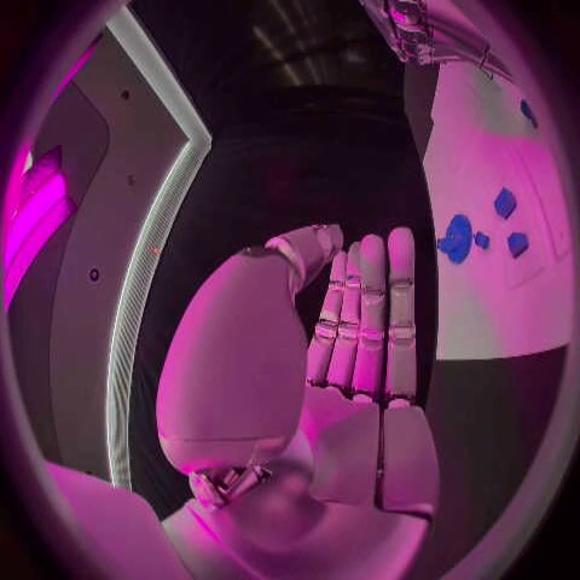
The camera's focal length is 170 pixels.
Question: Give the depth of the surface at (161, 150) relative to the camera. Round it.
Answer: 42 in

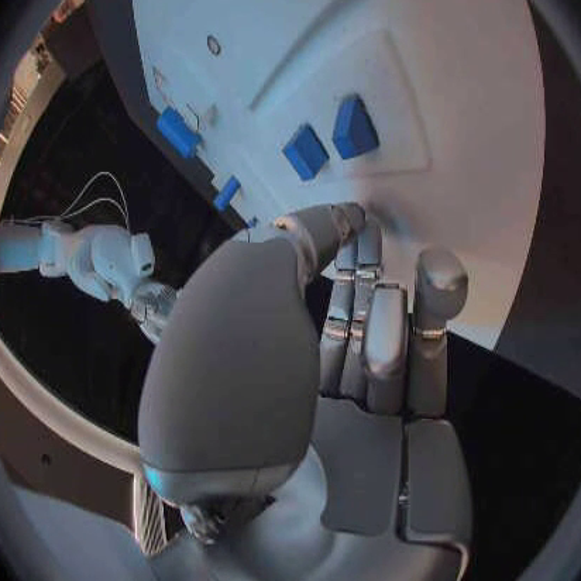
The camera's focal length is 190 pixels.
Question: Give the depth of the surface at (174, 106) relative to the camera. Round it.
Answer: 6 in

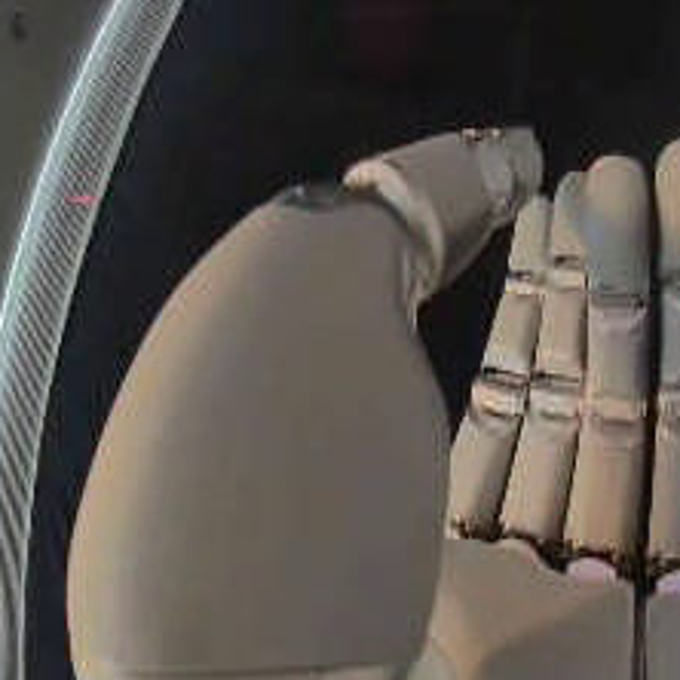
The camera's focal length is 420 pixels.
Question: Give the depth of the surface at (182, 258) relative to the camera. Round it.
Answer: 41 in

